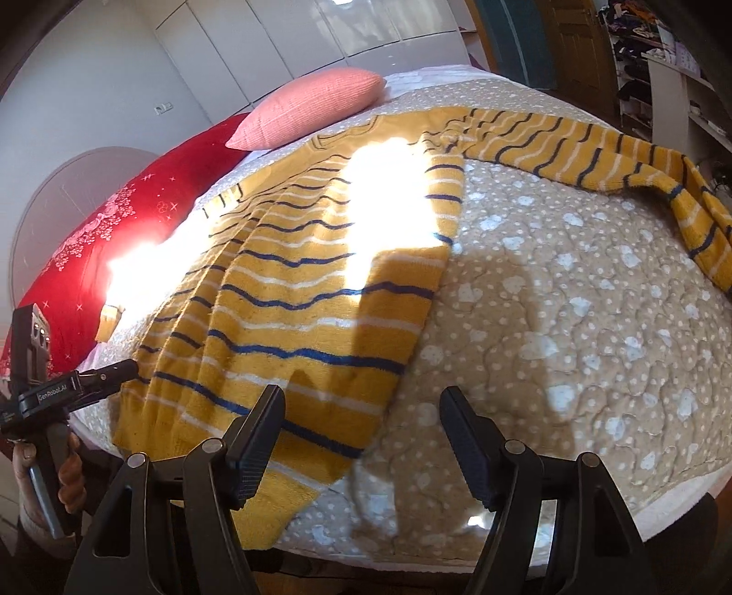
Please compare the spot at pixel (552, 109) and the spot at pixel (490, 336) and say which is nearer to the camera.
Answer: the spot at pixel (490, 336)
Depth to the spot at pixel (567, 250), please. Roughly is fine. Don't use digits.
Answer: five inches
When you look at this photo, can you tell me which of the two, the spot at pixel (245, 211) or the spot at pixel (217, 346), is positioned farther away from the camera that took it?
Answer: the spot at pixel (245, 211)
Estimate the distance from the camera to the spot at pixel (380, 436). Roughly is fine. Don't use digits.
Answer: five inches
